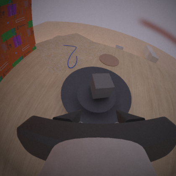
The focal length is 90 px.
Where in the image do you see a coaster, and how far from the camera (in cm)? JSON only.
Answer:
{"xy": [109, 59], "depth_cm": 37.5}

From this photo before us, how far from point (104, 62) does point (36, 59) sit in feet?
1.043

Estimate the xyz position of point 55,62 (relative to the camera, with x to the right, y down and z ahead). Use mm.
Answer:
(-137, -105, 339)

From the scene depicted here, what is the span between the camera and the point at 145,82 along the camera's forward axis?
31.9cm

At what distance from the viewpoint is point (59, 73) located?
0.989 feet

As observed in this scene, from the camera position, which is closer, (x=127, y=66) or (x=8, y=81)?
(x=8, y=81)

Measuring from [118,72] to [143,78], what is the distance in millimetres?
124

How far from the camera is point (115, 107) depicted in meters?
0.235

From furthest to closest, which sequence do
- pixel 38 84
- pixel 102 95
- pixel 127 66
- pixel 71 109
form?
pixel 127 66 → pixel 38 84 → pixel 102 95 → pixel 71 109

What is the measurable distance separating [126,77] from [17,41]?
79.2 centimetres

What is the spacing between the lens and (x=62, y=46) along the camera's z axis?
42.0cm

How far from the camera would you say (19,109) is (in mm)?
204

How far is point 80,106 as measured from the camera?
229 mm

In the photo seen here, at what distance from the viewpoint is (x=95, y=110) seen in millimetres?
229

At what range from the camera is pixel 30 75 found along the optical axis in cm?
28.3

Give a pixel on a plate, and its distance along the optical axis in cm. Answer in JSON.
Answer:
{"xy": [91, 107], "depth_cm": 23.3}

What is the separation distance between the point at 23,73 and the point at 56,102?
207 millimetres

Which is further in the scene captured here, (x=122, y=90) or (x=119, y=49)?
(x=119, y=49)

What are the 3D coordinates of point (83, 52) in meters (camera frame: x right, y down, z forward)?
(-0.026, -0.172, 0.400)

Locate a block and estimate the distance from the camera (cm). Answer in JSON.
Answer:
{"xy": [101, 85], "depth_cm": 21.5}
